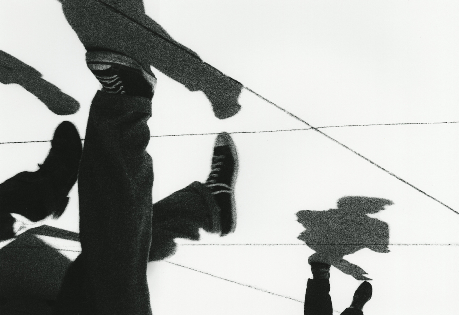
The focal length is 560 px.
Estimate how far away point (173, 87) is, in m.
1.672
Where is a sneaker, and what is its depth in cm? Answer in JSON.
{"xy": [224, 181], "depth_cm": 166.6}
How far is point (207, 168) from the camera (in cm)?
170.5
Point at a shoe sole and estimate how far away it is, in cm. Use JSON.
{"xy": [233, 179], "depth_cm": 168.2}
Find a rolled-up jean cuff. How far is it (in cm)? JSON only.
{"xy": [122, 102], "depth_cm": 143.1}
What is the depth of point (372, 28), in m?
1.597
